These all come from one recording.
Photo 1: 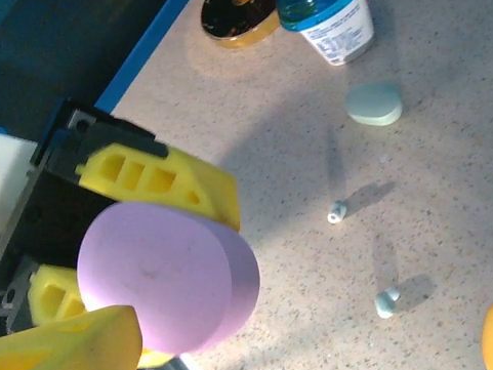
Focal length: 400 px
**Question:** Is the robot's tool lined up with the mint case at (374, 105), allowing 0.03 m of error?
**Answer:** no

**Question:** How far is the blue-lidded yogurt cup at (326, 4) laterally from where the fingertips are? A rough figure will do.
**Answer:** 0.02 m to the right

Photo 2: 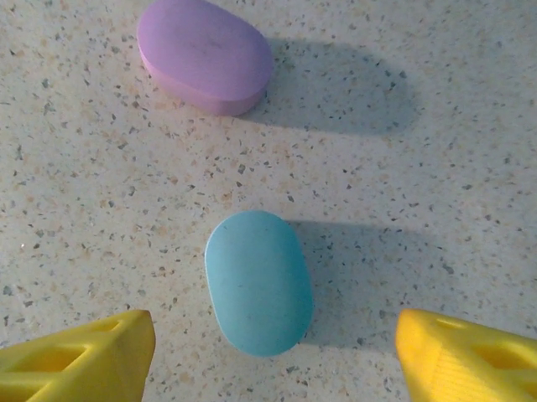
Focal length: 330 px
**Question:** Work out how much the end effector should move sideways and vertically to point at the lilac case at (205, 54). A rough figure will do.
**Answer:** 0.03 m to the left and 0.07 m up

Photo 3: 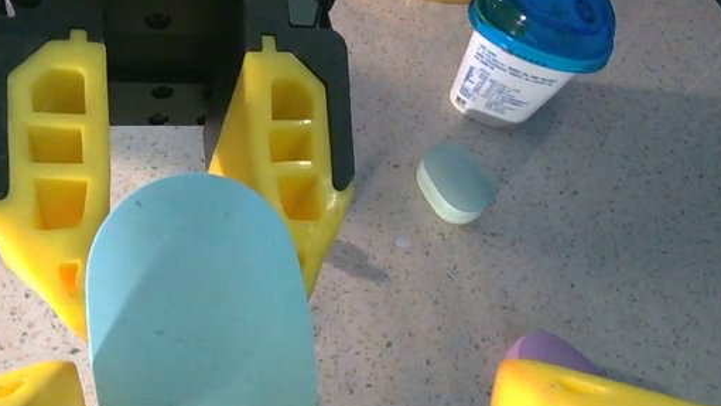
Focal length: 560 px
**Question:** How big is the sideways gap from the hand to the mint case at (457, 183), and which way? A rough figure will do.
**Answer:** 0.12 m to the right

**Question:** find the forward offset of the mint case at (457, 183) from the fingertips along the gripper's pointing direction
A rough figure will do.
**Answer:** 0.28 m

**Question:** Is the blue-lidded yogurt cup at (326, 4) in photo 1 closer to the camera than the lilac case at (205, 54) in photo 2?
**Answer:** no

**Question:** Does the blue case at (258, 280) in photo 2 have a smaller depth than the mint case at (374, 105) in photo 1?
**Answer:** yes

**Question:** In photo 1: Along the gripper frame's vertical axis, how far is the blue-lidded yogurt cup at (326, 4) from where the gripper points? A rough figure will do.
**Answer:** 0.05 m up

